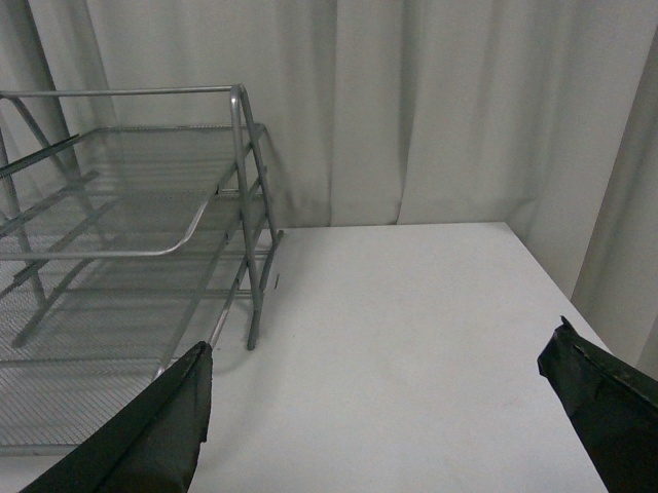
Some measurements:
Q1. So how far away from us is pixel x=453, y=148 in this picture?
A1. Roughly 64.6 cm from the viewpoint.

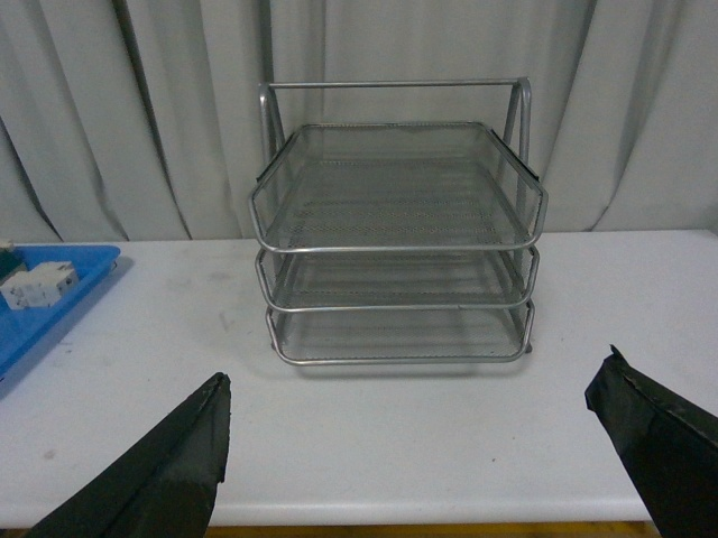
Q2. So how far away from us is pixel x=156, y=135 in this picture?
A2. Roughly 65.0 cm from the viewpoint.

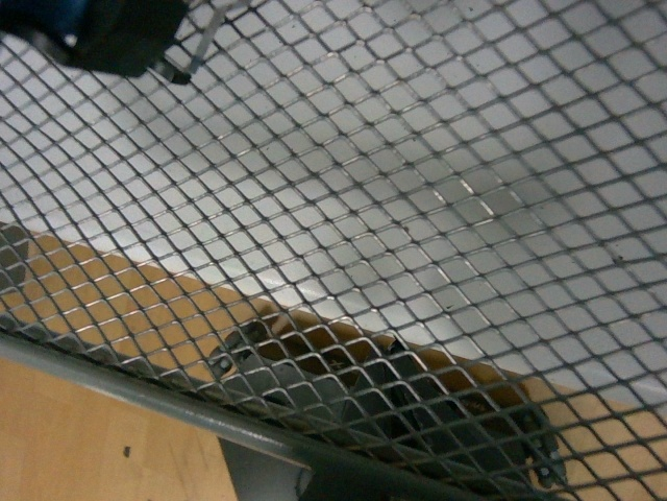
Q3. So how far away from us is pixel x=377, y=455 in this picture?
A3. Roughly 6.4 cm from the viewpoint.

